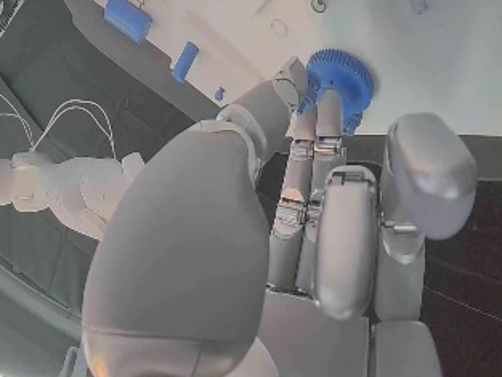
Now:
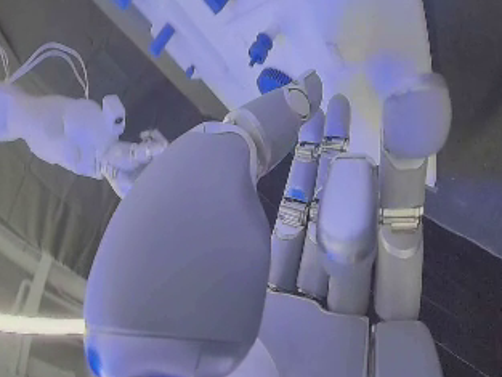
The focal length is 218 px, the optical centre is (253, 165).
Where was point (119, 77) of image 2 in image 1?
[145, 133]
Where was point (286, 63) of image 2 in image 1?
[341, 36]
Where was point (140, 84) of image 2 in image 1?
[167, 136]
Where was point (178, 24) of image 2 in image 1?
[201, 39]
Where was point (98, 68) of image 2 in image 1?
[123, 127]
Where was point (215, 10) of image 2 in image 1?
out of view
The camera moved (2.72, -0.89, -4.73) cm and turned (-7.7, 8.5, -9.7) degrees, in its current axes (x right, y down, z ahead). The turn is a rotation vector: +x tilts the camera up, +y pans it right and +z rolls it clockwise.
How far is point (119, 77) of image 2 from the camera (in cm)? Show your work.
Same point in image 1: (145, 133)
Lens distortion: too large to triangulate
Depth ≈ 105.2 cm
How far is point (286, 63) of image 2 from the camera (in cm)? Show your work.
Same point in image 1: (341, 36)
Lens distortion: too large to triangulate
Depth ≈ 17.4 cm
